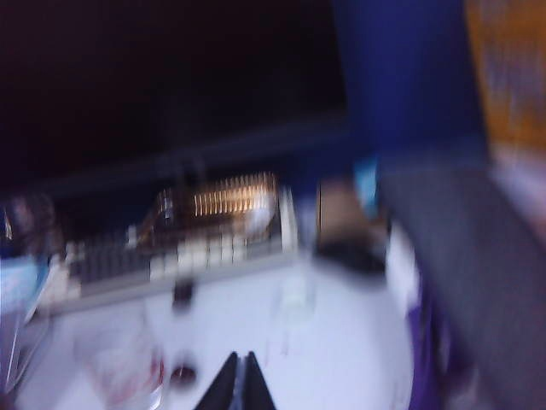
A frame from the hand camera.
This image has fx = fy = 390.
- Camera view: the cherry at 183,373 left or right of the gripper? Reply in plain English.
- The side of the gripper that the cherry at 183,373 is on is the left.
